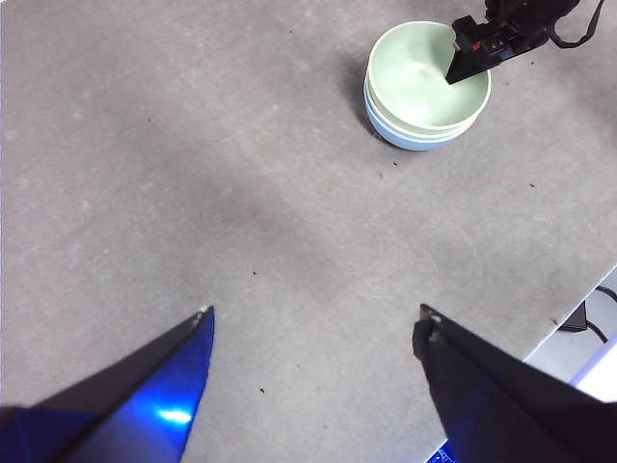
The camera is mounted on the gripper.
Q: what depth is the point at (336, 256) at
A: Around 49.6cm.
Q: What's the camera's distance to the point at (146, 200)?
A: Around 51.3cm.
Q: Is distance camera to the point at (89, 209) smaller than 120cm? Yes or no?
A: Yes.
